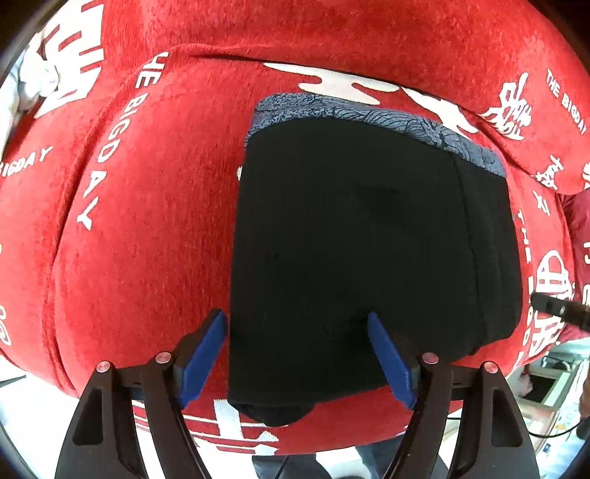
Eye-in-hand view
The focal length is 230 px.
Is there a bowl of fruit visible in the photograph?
No, there is not.

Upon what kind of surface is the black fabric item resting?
It is resting on a red fabric surface printed with white lettering and designs.

Next, the distance between the spot at pixel (x=191, y=291) and the blue-grey patterned waistband at pixel (x=372, y=116).
About 18.1cm.

Using depth, how far is the spot at pixel (x=326, y=67) from the spot at pixel (x=308, y=268)?
About 27.3cm.

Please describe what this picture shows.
A black fabric item with a blue-grey patterned band lies on a red, white-lettered surface, with dark gripper fingers bearing blue pads in the foreground.

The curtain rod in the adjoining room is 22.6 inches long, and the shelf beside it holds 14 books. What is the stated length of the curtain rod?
The stated length of the curtain rod is 22.6 inches.

